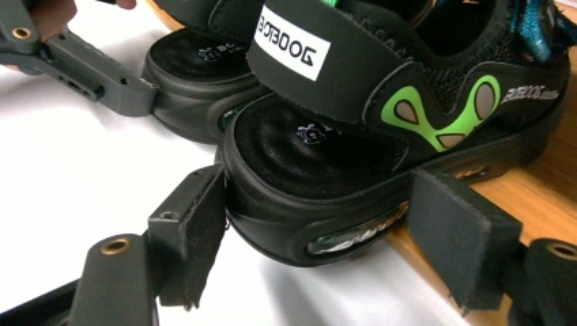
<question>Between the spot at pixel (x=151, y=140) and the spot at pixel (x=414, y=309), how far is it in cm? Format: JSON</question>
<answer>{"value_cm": 16.3}</answer>
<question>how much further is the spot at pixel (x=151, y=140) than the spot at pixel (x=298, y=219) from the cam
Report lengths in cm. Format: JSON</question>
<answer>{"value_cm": 8.2}</answer>
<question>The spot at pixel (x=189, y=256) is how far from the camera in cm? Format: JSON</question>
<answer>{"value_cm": 6.8}</answer>
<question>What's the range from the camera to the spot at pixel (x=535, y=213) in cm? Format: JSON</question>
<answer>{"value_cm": 13.0}</answer>
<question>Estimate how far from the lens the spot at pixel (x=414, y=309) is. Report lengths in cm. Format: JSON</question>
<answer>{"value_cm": 11.5}</answer>
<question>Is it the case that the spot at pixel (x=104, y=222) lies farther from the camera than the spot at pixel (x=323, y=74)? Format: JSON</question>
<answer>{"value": true}</answer>
